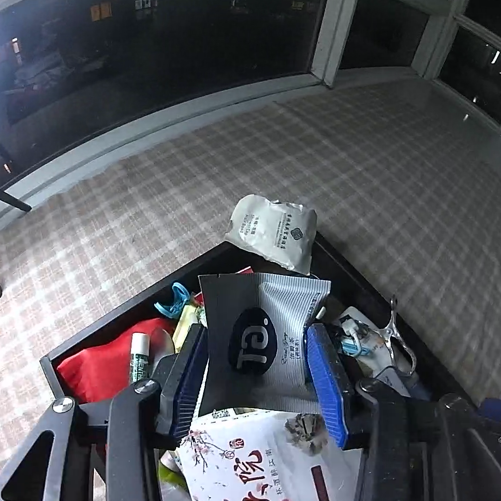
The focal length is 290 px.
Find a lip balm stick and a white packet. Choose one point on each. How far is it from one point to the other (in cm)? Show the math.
Lip balm stick: pixel (139, 357), depth ≈ 21.9 cm
White packet: pixel (273, 231), depth ≈ 29.1 cm
Offset across the image ≈ 16.2 cm
Depth offset = 29.1 − 21.9 = 7.2 cm
Total distance = √(offset across the image² + depth offset²) = √(16.2² + 7.2²) = 17.7 cm
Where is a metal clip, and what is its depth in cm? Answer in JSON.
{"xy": [394, 334], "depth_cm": 25.9}
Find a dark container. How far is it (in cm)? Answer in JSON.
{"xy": [95, 336], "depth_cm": 23.7}
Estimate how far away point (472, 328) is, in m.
0.337
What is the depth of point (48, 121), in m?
0.337
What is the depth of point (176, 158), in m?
0.445
